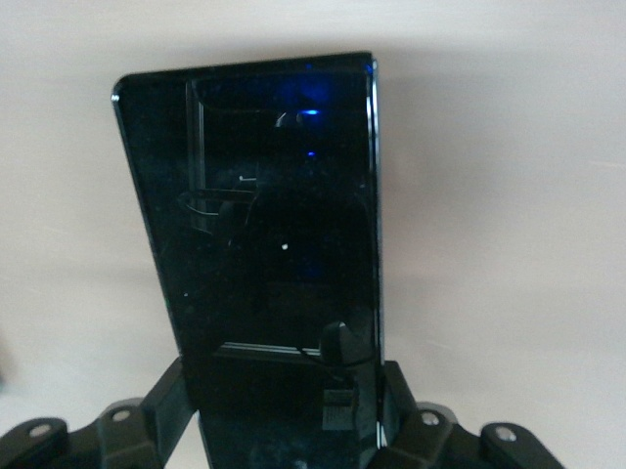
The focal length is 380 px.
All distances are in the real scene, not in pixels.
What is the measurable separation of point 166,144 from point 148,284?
10.7 cm

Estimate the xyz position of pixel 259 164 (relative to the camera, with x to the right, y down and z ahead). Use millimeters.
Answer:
(-15, -20, 105)

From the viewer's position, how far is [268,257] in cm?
11.6

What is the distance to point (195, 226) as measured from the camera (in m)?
0.115

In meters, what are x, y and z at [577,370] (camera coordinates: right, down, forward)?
(0.138, 0.071, 0.198)

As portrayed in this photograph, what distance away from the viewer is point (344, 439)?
0.143m

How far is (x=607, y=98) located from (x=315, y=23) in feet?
0.362

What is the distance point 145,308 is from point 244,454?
0.299ft

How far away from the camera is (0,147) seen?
161 mm

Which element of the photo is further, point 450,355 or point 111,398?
point 111,398

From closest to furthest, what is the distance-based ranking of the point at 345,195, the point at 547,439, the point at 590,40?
1. the point at 345,195
2. the point at 590,40
3. the point at 547,439

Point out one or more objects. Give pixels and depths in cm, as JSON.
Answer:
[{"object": "phone", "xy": [263, 216], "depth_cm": 11.1}]

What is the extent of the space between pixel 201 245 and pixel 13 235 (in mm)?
128

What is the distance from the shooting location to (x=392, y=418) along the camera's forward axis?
120mm

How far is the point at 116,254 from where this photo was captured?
0.182m

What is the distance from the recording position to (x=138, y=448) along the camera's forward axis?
0.093m

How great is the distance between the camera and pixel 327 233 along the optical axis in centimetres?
11.2

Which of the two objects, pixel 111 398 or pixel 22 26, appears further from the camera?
pixel 111 398
